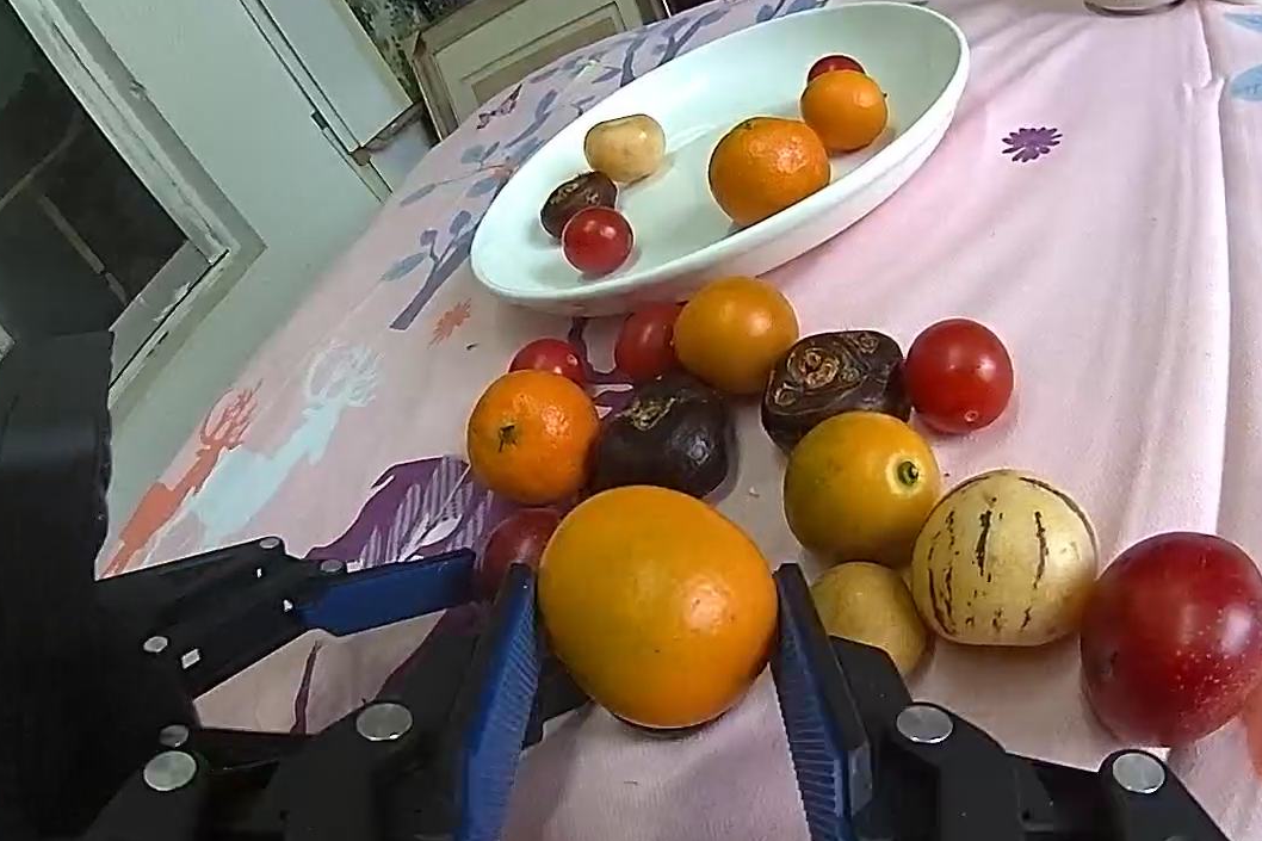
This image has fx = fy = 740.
Before I do anything, I need to know how wide the small orange at 536,422 is.
1. 0.005 m
2. 0.041 m
3. 0.021 m
4. 0.011 m
-> 2
What depth does the camera see the white plate at?
1. 0.598 m
2. 0.310 m
-> 2
How far is the dark red fruit at 1179,617 to the small orange at 536,422?
1. 0.182 m
2. 0.313 m
-> 1
From the camera's point of view, is the dark red fruit at 1179,617 or the small orange at 536,422 farther away?
1. the small orange
2. the dark red fruit
-> 1
